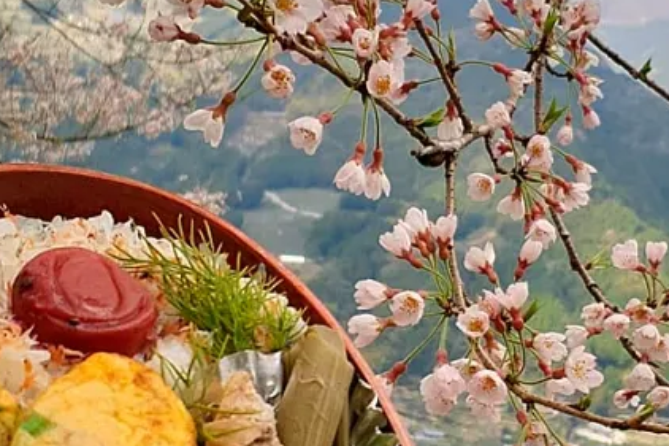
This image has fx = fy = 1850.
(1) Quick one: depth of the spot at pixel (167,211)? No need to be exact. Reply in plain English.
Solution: The z-distance from the camera to the spot at pixel (167,211) is 45 centimeters.
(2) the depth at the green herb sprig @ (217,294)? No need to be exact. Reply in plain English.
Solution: The green herb sprig @ (217,294) lies at roughly 42 centimeters from the camera.
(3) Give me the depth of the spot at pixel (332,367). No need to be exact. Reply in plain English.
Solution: The depth of the spot at pixel (332,367) is 40 centimeters.
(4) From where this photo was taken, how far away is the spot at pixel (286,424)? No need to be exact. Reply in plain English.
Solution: The range from the camera to the spot at pixel (286,424) is 39 centimeters.
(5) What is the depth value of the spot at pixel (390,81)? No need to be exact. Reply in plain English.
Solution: Looking through the camera, the spot at pixel (390,81) is about 42 centimeters away.
